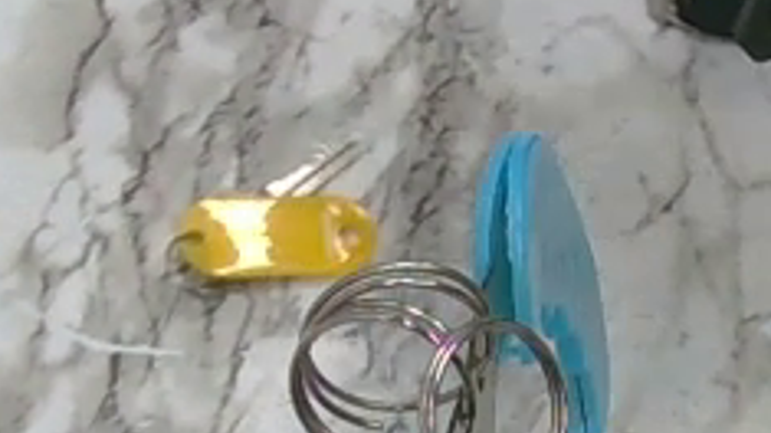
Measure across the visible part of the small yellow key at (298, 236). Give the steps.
True size ≈ 4.9 cm
Edge pixels: (178, 241), (375, 233)
Apparent size = √((375 - 178)² + (241 - 233)²) = 197 px
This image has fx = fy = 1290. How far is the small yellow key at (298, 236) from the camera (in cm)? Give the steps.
Distance = focal length · true size / apparent size = 1290 · 4.9 / 197 = 32.1 cm
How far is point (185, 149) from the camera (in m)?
0.326
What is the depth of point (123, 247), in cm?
31.3
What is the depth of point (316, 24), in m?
0.347
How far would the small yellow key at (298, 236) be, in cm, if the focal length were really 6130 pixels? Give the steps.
Distance = focal length · true size / apparent size = 6130 · 4.9 / 197 = 152.5 cm
